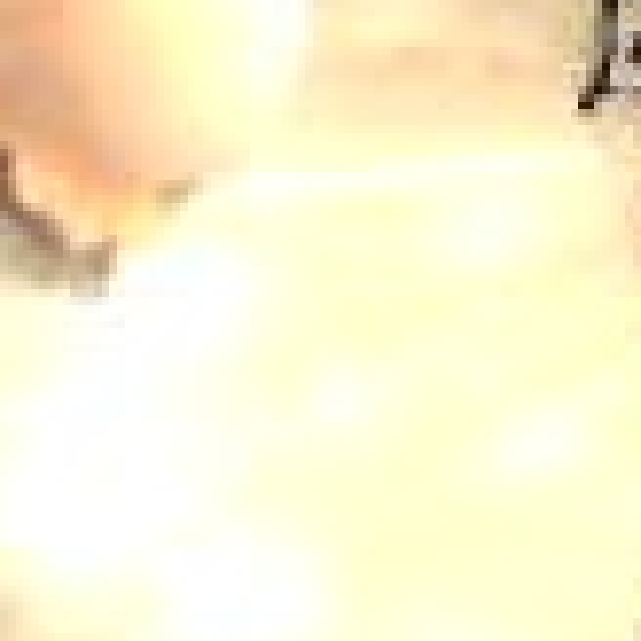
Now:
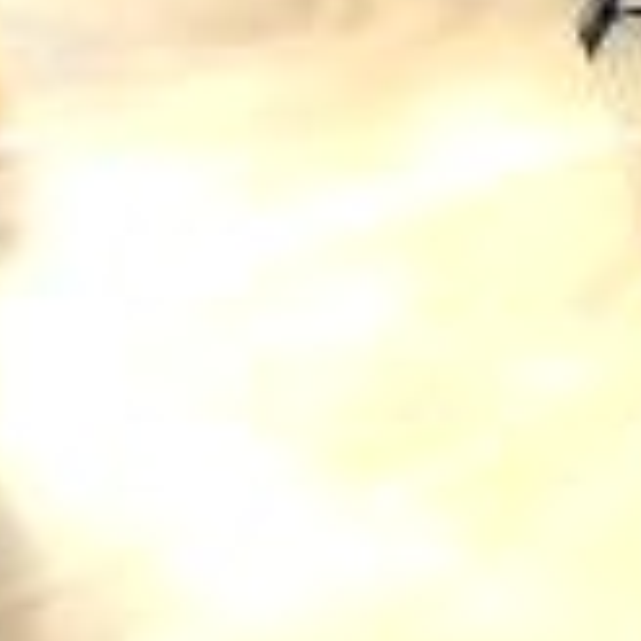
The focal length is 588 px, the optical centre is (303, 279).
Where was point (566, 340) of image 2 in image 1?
[566, 279]
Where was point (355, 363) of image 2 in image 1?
[438, 253]
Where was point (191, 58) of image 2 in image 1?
[351, 74]
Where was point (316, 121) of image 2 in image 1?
[415, 118]
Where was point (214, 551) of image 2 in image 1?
[362, 339]
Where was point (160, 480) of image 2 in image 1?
[336, 288]
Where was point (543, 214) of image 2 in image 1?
[548, 198]
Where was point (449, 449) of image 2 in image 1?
[493, 321]
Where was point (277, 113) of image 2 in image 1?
[395, 110]
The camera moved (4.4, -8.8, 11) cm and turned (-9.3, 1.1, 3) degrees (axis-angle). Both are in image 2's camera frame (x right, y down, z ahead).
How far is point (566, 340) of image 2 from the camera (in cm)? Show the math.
In image 1: (566, 279)
Lens distortion: too large to triangulate
Depth by eye: about 22.7 cm
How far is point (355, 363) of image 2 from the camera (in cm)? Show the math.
In image 1: (438, 253)
Lens distortion: small
Corrected for the turn = (438, 253) rotated by (9.3, -1.1, -3) degrees = (425, 149)
Parallax in y = 149 - 363 = -214 px
Pixels from centre = 149 - 279 = -130 px
Depth = (focal length * move down - pixels from centre * move ahead) / parallax = (588 * (-8.8) - (-130) * 11) / (-214) = (-5174.4 - (-1430)) / (-214) = -3744.4 / (-214) = 17.5 cm
